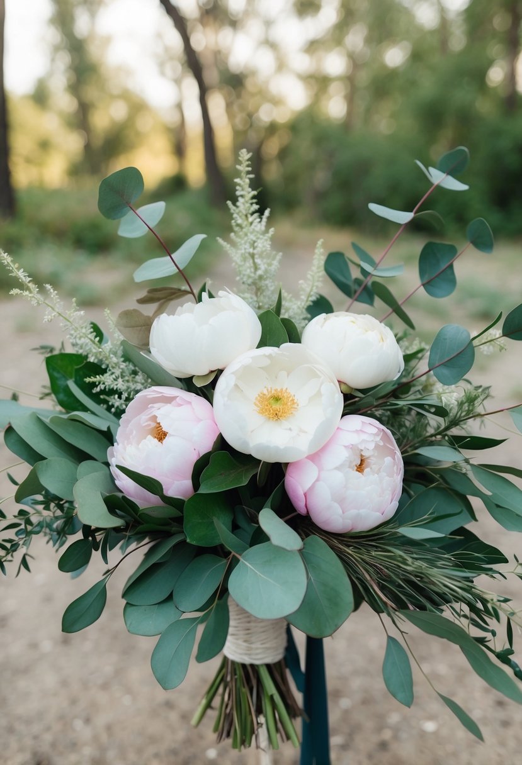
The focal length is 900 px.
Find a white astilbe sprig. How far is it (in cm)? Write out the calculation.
Location: (252, 243)
Edges: (240, 152), (262, 310)
Span in pixels = sqrt((262 - 240)^2 + (310 - 152)^2) = 160 px
Real span ≈ 13.5 cm
Distance from the camera = focal length * real span / span in pixels = 900 * 13.5 / 160 = 75.9 cm
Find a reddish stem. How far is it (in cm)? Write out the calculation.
Location: (393, 241)
Edges: (347, 310), (444, 173)
Span in pixels = sqrt((444 - 347)^2 + (310 - 173)^2) = 168 px
Real span ≈ 13.9 cm
Distance from the camera = focal length * real span / span in pixels = 900 * 13.9 / 168 = 74.5 cm
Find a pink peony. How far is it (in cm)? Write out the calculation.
Location: (349, 477)
Edges: (301, 514), (393, 439)
Span in pixels = sqrt((393 - 301)^2 + (514 - 439)^2) = 119 px
Real span ≈ 8.6 cm
Distance from the camera = focal length * real span / span in pixels = 900 * 8.6 / 119 = 65.0 cm
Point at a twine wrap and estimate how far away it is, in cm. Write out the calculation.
Location: (254, 637)
Edges: (229, 624), (284, 653)
Span in pixels = sqrt((284 - 229)^2 + (653 - 624)^2) = 62 px
Real span ≈ 5.9 cm
Distance from the camera = focal length * real span / span in pixels = 900 * 5.9 / 62 = 85.6 cm
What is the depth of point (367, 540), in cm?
68.0
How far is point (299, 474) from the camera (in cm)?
65.7
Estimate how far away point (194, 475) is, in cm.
66.1
